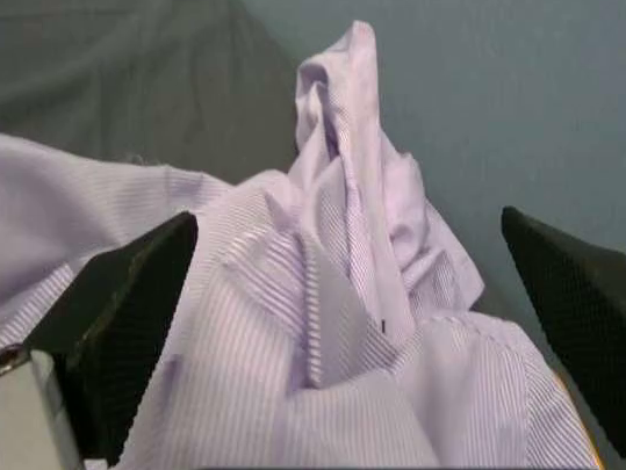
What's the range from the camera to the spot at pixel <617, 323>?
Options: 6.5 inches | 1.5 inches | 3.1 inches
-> 3.1 inches
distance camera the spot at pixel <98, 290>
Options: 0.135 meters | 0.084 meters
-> 0.084 meters
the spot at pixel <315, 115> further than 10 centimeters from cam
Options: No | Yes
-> Yes
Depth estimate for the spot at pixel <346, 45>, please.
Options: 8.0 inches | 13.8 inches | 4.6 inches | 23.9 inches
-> 13.8 inches
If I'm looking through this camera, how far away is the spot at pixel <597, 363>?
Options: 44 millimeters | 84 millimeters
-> 84 millimeters
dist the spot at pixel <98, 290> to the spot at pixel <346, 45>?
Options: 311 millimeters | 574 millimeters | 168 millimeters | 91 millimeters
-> 311 millimeters
